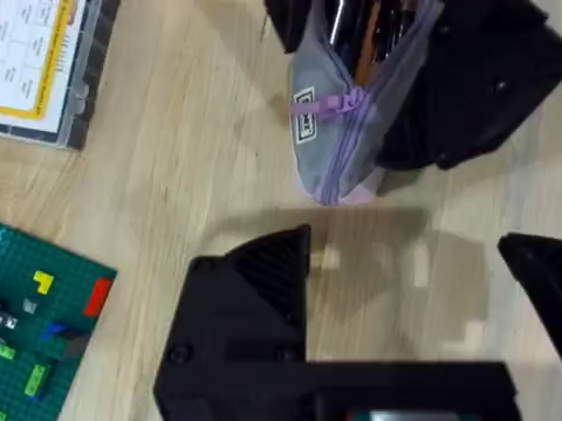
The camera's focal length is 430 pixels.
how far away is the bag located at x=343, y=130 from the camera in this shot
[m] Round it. around 0.28 m
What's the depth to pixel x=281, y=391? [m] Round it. around 0.11 m
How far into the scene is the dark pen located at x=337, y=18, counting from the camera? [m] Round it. around 0.33 m
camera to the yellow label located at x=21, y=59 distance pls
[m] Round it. around 0.37 m
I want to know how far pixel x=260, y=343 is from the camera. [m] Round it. around 0.13 m
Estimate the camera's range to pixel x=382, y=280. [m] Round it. around 0.35 m
